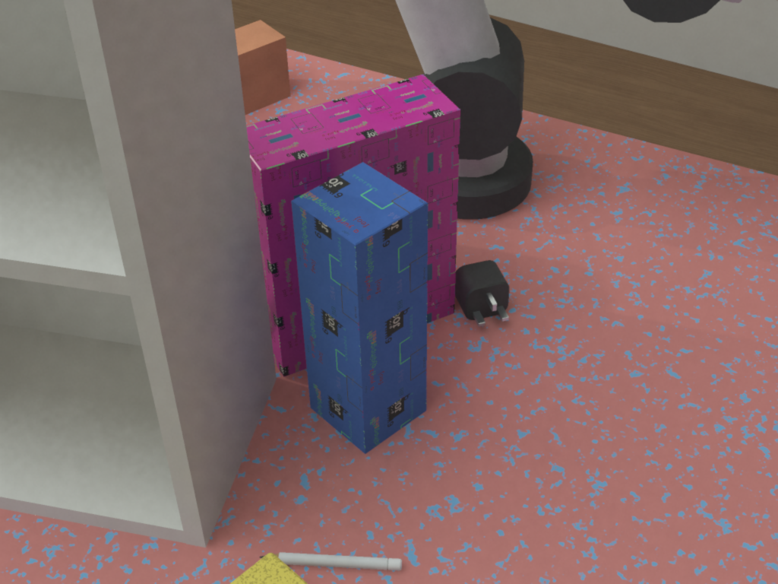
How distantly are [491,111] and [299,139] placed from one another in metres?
0.260

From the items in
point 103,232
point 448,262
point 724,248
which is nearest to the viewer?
point 103,232

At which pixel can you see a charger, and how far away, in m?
[482,291], 0.997 m

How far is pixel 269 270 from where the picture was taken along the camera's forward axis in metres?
0.896

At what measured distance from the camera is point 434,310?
1011 mm

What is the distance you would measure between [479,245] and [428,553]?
359 mm

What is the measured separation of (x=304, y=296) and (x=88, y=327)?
234mm

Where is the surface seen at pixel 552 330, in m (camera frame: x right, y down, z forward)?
(0.145, 0.034, 1.008)

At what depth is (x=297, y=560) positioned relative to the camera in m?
0.823

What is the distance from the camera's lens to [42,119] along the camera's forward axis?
798 mm

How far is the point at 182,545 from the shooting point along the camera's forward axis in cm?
84.3

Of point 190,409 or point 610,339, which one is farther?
point 610,339

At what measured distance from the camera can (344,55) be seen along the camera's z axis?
315.7 cm

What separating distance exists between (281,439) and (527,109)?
7.064 ft

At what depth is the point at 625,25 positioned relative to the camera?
311.3cm

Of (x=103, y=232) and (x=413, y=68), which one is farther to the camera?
(x=413, y=68)

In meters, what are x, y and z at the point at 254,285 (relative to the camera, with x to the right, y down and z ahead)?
(-0.103, -0.005, 0.871)

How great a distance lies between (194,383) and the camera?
76.6 cm
